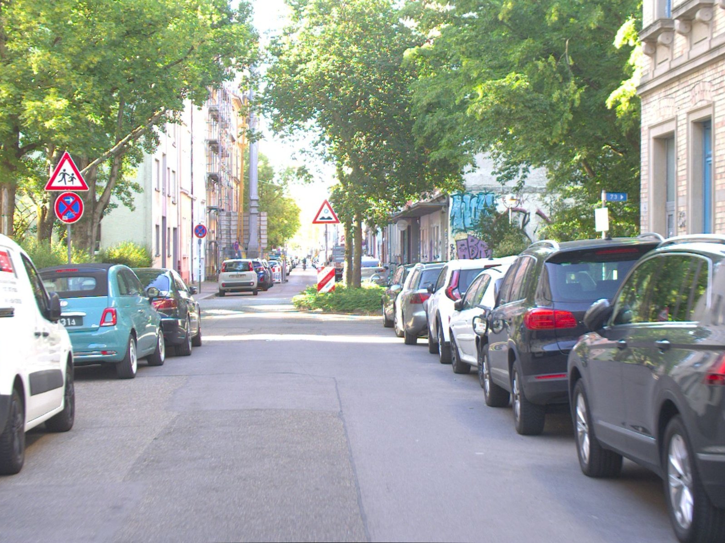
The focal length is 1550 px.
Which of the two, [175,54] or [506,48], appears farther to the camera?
[175,54]

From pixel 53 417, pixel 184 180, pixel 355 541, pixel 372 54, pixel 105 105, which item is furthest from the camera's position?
pixel 184 180

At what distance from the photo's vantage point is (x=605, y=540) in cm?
880

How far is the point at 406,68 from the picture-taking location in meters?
42.7

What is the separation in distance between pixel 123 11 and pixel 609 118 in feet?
37.6

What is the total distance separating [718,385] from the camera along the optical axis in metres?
7.67

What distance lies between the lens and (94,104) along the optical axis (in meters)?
34.4

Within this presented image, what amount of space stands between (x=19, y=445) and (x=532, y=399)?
470 cm

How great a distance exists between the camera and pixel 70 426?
1346cm

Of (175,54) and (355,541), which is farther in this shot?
(175,54)

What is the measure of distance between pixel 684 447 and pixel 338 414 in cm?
739

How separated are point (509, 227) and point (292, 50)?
10351mm

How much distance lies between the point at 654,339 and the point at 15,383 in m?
4.38

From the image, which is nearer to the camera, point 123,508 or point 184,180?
point 123,508

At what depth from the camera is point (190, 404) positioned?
648 inches

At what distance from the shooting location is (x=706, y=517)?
797 cm

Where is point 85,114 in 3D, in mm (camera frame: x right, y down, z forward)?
(-5779, -3268, 32290)

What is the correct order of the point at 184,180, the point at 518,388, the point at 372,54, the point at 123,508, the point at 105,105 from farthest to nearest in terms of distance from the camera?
the point at 184,180 > the point at 372,54 > the point at 105,105 > the point at 518,388 > the point at 123,508

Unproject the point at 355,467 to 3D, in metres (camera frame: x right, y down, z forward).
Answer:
(-0.05, 1.44, 11.52)

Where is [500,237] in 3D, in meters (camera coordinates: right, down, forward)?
(4.47, -1.10, 50.60)

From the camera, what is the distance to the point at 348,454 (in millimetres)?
12333

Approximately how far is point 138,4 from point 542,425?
28731mm

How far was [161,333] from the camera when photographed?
69.0 feet
